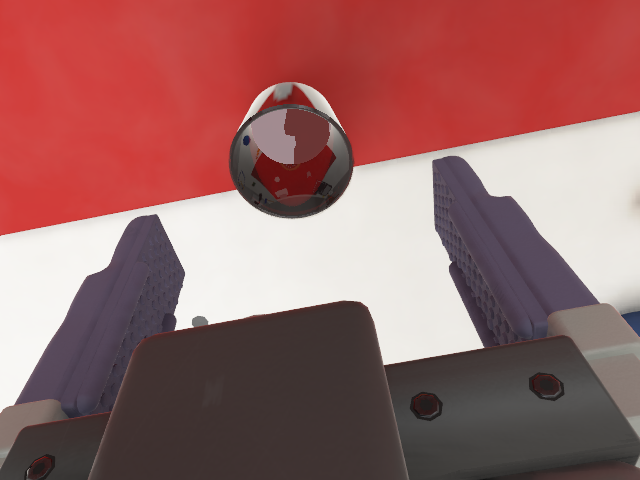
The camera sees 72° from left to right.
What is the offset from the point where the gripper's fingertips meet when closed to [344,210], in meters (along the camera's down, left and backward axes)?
(-0.011, -0.022, -0.121)

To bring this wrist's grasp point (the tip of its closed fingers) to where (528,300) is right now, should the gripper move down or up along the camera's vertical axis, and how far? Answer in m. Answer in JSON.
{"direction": "down", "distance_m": 0.020}

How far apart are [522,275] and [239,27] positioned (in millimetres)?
176

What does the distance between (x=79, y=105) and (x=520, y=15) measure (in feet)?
0.731

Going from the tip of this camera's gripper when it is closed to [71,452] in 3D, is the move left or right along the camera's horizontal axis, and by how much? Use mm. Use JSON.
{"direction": "left", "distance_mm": 33}

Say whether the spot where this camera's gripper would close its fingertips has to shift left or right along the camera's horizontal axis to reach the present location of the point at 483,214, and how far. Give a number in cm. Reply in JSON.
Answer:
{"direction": "right", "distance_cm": 5.0}

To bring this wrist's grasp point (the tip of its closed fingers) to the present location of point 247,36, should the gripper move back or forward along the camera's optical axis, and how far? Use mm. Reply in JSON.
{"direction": "forward", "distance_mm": 53}

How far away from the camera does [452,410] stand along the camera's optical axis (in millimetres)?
65

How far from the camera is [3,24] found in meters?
0.203

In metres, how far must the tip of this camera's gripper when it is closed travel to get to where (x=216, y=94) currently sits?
0.106

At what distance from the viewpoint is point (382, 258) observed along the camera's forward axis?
303mm

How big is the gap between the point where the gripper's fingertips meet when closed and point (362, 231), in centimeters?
13.6

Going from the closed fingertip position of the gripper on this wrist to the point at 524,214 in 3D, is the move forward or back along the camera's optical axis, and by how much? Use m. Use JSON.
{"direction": "back", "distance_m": 0.044}

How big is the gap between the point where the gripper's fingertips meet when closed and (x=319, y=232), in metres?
0.130

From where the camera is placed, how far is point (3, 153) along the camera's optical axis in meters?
0.238

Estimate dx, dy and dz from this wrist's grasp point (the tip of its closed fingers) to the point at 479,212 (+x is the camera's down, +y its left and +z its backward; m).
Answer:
(0.000, -0.050, 0.040)

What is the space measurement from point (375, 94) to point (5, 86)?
0.184m

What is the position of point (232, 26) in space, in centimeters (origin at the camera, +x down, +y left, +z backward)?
(-10.1, 4.1, -20.9)

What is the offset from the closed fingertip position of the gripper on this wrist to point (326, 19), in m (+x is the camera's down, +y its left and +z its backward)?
(-0.097, -0.010, -0.051)

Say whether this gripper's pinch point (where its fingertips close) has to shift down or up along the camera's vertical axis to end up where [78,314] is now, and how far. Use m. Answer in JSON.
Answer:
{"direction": "down", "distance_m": 0.026}
